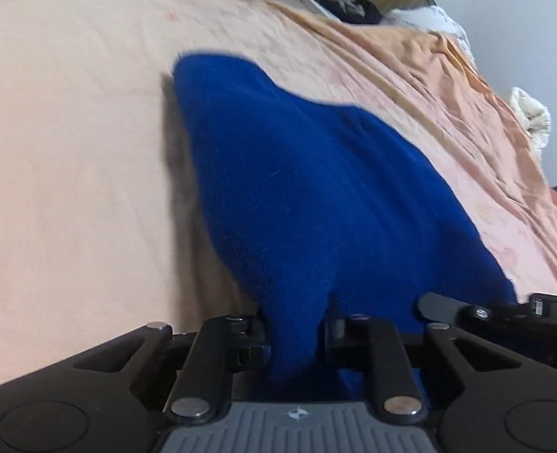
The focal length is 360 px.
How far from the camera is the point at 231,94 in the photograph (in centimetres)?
21.0

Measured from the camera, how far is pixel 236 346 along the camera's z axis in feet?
0.31

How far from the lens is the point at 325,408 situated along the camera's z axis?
0.06 metres

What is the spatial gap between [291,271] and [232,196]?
0.05 m

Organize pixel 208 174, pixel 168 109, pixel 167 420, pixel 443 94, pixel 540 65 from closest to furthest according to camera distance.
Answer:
pixel 167 420 < pixel 208 174 < pixel 168 109 < pixel 443 94 < pixel 540 65

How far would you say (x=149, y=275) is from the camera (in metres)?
0.16

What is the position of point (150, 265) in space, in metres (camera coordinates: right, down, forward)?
(-0.059, 0.018, 0.161)

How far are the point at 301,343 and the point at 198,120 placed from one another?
14.4cm

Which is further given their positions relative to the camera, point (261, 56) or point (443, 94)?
point (443, 94)

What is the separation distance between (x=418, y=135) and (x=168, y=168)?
1.276 feet

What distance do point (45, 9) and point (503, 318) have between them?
1.390ft

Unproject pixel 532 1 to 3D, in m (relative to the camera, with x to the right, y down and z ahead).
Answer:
(1.499, -1.335, 1.453)

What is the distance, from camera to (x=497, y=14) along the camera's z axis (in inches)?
65.51

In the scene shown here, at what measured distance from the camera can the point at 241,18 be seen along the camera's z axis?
0.46 metres

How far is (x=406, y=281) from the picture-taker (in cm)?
20.1

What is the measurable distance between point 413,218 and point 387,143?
0.250 feet

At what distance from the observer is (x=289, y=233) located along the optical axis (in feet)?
0.49

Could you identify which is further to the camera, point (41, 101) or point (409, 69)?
point (409, 69)

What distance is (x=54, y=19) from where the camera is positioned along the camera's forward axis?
0.786 ft

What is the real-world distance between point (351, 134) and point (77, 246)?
216 mm

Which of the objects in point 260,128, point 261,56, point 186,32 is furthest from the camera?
point 261,56

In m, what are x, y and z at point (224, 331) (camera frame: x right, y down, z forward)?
(-0.015, 0.028, 0.095)

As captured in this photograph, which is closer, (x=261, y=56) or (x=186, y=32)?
(x=186, y=32)
